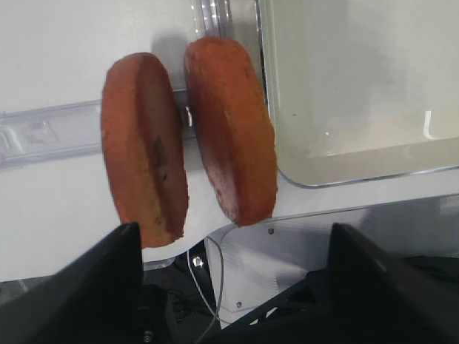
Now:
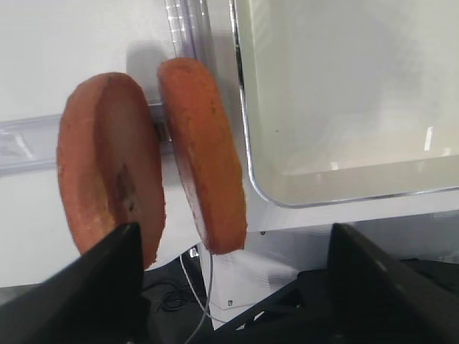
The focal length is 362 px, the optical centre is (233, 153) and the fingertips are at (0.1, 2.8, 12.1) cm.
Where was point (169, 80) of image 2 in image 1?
[202, 52]
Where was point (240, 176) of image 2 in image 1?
[272, 138]
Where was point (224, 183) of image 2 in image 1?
[258, 144]
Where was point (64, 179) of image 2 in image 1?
[108, 142]
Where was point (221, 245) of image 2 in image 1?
[252, 211]
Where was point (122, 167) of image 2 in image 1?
[157, 138]
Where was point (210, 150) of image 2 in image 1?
[245, 112]
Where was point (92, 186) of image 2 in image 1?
[135, 148]
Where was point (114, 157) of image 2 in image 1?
[151, 126]
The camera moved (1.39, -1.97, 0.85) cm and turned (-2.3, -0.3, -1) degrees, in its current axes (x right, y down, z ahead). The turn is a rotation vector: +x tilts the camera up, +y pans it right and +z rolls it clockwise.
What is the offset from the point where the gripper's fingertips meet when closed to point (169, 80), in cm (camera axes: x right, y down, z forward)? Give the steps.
Same point in image 1: (202, 52)
Lens distortion: small
Corrected for the turn = (202, 52) rotated by (2.3, 0.3, 1) degrees = (205, 36)
Shift in y = 36 - 80 = -44 px
Pixels from centre = 36 - 153 = -117 px
Depth = (focal length * move down - pixels from centre * move ahead) / shift = (362 * (-1.97) - (-117) * 0.85) / (-44) = (-713.14 - (-99.45)) / (-44) = -613.69 / (-44) = 13.9 cm
Right of the camera = (x - centre x) * depth / focal length = (169 - 233) * 13.9 / 362 = -2.5 cm
Down from the camera = (y - centre y) * depth / focal length = (80 - 153) * 13.9 / 362 = -2.8 cm
Offset = (right, down, depth) - fingertips = (-2.5, -2.8, 13.9) - (0.1, 2.8, 12.1) = (-2.6, -5.6, 1.8) cm
Would the fingertips close on that exact spot? no
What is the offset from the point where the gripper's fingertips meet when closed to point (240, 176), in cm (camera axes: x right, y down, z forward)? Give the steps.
Same point in image 1: (272, 138)
Lens distortion: small
Corrected for the turn = (272, 138) rotated by (2.3, 0.3, 1) degrees = (274, 124)
Shift in y = 124 - 176 = -52 px
Pixels from centre = 124 - 153 = -29 px
Depth = (focal length * move down - pixels from centre * move ahead) / shift = (362 * (-1.97) - (-29) * 0.85) / (-52) = (-713.14 - (-24.65)) / (-52) = -688.49 / (-52) = 13.2 cm
Right of the camera = (x - centre x) * depth / focal length = (240 - 233) * 13.2 / 362 = 0.3 cm
Down from the camera = (y - centre y) * depth / focal length = (176 - 153) * 13.2 / 362 = 0.8 cm
Offset = (right, down, depth) - fingertips = (0.3, 0.8, 13.2) - (0.1, 2.8, 12.1) = (0.2, -2.0, 1.1) cm
Would the fingertips close on that exact spot? no
